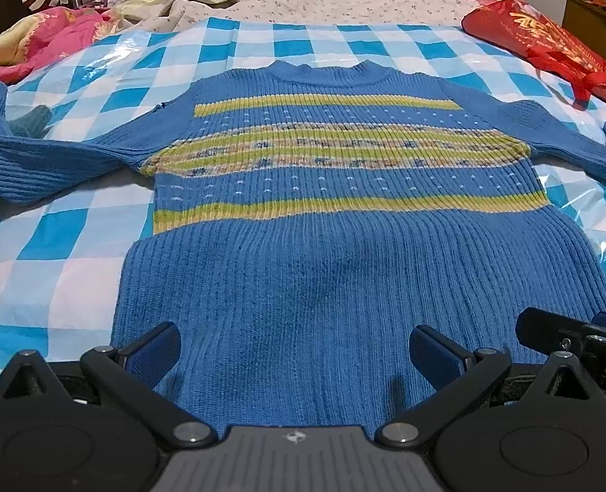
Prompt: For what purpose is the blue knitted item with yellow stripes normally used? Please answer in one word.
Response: Clothing

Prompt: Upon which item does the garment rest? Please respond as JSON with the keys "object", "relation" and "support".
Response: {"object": "garment", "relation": "on", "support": "blue and white checked sheet"}

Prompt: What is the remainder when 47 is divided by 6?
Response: The remainder is 5.

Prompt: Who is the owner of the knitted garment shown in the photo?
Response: The photo cannot show that.

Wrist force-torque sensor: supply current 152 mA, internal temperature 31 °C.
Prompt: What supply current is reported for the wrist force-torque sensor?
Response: The reported supply current is 152 mA.

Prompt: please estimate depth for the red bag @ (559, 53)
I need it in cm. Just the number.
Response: 45.6

